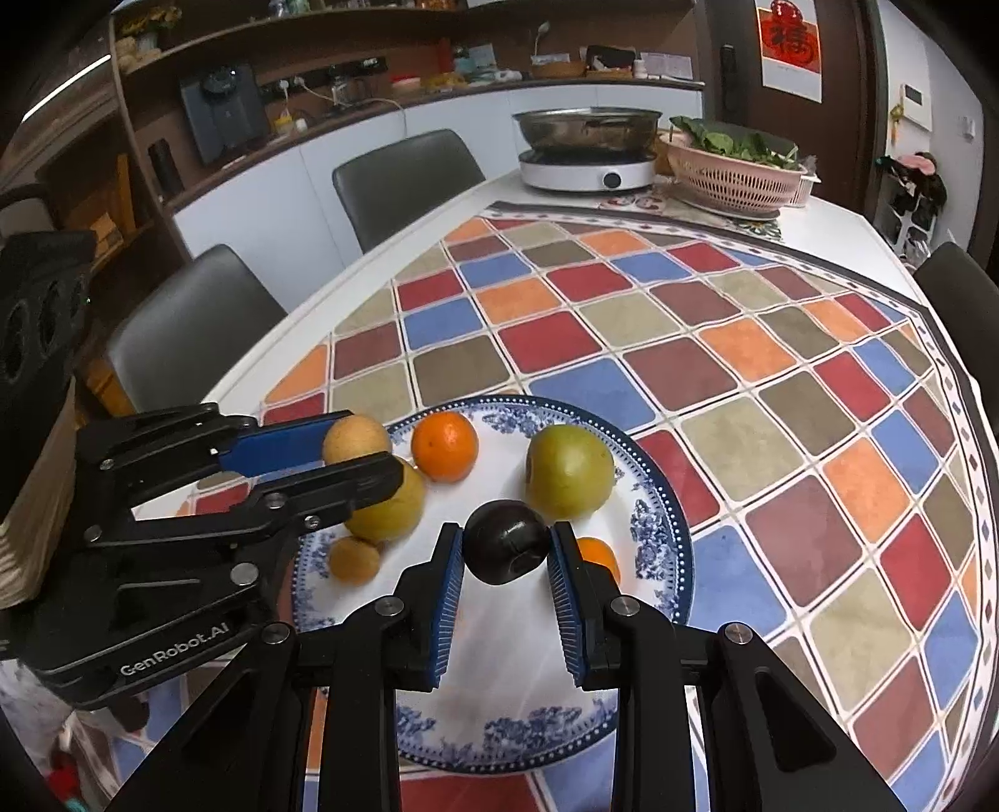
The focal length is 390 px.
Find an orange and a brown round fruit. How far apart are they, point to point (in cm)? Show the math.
Orange: pixel (445, 441), depth ≈ 20.9 cm
Brown round fruit: pixel (351, 562), depth ≈ 18.3 cm
Offset in the image plane ≈ 7.9 cm
Depth offset = 20.9 - 18.3 = 2.6 cm
Total distance = sqrt(offset in the image plane^2 + depth offset^2) = sqrt(7.9^2 + 2.6^2) = 8.3 cm
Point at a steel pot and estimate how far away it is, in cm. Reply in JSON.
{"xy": [587, 128], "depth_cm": 42.9}
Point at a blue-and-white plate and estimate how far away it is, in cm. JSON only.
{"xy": [507, 709], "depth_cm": 14.0}
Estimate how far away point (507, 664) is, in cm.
15.7
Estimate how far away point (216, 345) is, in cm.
59.8
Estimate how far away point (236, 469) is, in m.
0.120
